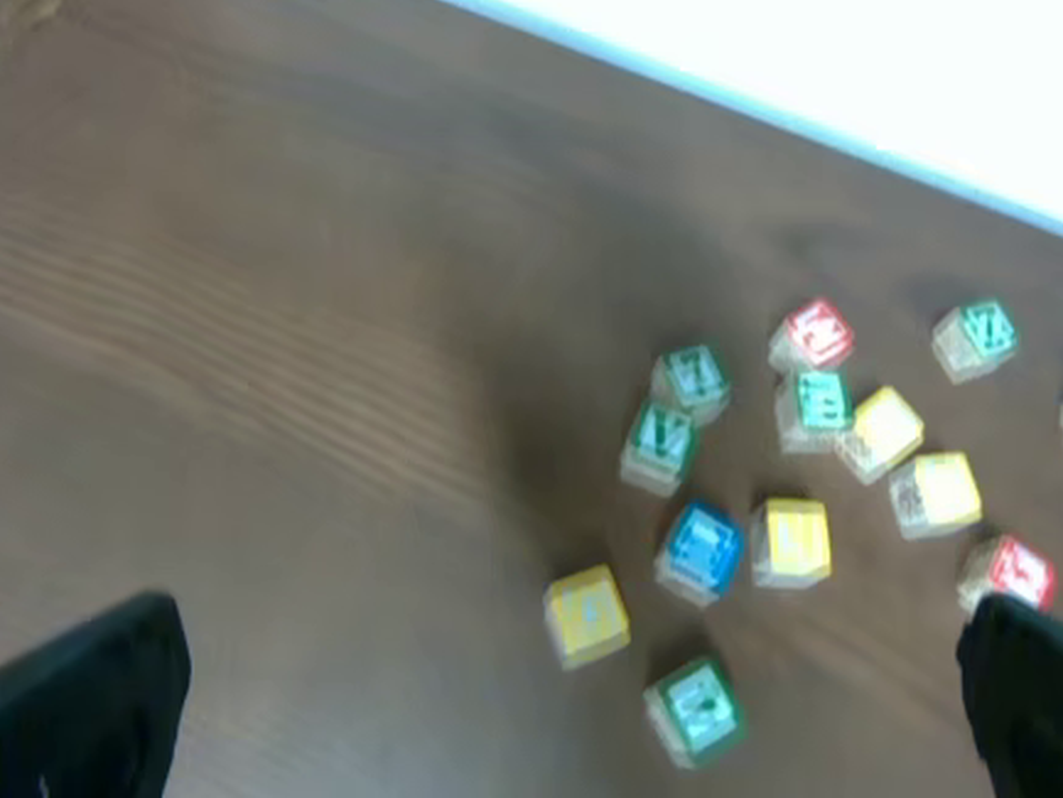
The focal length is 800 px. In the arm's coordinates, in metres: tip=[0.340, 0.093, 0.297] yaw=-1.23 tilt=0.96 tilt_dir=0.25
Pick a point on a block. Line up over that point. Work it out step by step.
Block: at (587, 615)
Spot straight below the gripper: (474, 746)
Gap right in the image: about 0.047 m
Gap up in the image: about 0.054 m
Image right, in the arm's axes = (cos(yaw), sin(yaw)) = (cos(-1.23), sin(-1.23)) = (0.334, -0.942)
Image up, in the arm's axes = (-sin(yaw), cos(yaw)) = (0.942, 0.334)
Move = gap right * image right + gap up * image up = 0.047 * (0.334, -0.942) + 0.054 * (0.942, 0.334) = (0.067, -0.026) m
New position = tip + move = (0.340, 0.093) + (0.067, -0.026) = (0.407, 0.067) m
Length of the move = sqrt(0.067^2 + (-0.026)^2) = 0.072 m
Already lined up (within 0.02 m)? 0.072 >= 0.02, so no
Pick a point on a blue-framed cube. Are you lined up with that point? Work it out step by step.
Blue-framed cube: at (700, 553)
Spot straight below the gripper: (474, 746)
Gap right in the image: about 0.101 m
Gap up in the image: about 0.083 m
Image right, in the arm's axes = (cos(yaw), sin(yaw)) = (cos(-1.23), sin(-1.23)) = (0.334, -0.942)
Image up, in the arm's axes = (-sin(yaw), cos(yaw)) = (0.942, 0.334)
Move = gap right * image right + gap up * image up = 0.101 * (0.334, -0.942) + 0.083 * (0.942, 0.334) = (0.112, -0.067) m
New position = tip + move = (0.340, 0.093) + (0.112, -0.067) = (0.452, 0.026) m
Length of the move = sqrt(0.112^2 + (-0.067)^2) = 0.131 m
Lined up (within 0.02 m)? 0.131 >= 0.02, so no
